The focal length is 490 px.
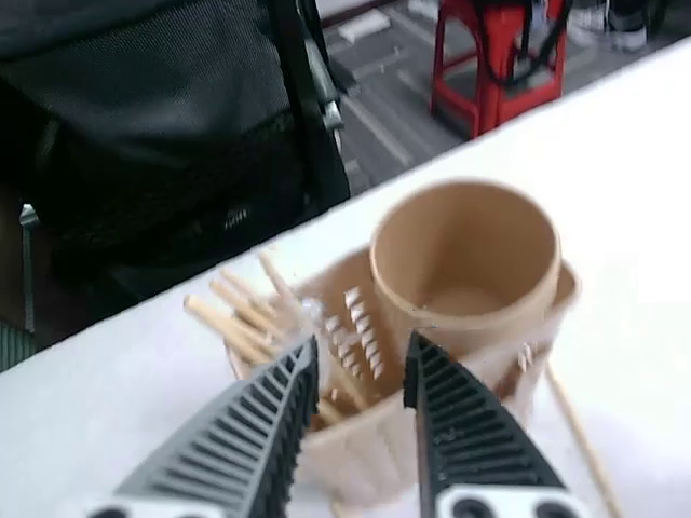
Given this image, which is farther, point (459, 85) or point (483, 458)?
point (459, 85)

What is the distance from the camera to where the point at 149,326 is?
37.9 centimetres

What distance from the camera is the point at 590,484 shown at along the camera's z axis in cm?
27.9

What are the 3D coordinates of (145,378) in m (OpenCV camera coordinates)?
(-0.137, 0.091, 0.359)

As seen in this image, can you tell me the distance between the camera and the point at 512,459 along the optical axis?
0.09 metres

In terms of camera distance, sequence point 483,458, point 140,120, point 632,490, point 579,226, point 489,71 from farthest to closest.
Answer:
point 489,71, point 140,120, point 579,226, point 632,490, point 483,458

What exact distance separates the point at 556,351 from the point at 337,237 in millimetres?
175

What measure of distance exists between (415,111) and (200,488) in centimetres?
157.1

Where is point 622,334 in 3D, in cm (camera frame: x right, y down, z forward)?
(18.7, 5.2, 31.9)

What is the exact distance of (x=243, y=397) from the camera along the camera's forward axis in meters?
0.10

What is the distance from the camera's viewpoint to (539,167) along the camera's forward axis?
39.6 centimetres

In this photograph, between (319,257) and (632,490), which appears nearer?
(632,490)

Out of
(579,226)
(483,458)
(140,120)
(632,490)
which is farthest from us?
(140,120)

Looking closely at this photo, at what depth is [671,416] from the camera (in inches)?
11.46

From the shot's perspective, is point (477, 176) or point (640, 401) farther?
point (477, 176)

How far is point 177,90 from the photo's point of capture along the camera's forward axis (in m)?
0.56

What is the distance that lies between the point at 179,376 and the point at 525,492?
1.033 feet

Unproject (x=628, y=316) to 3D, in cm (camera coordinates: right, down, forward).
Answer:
(19.4, 4.2, 32.5)

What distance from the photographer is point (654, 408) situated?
0.966 feet

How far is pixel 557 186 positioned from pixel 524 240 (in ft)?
0.74

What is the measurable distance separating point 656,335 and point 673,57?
27.8 cm

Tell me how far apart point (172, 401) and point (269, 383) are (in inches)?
10.71

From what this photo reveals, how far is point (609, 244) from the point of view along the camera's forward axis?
354mm
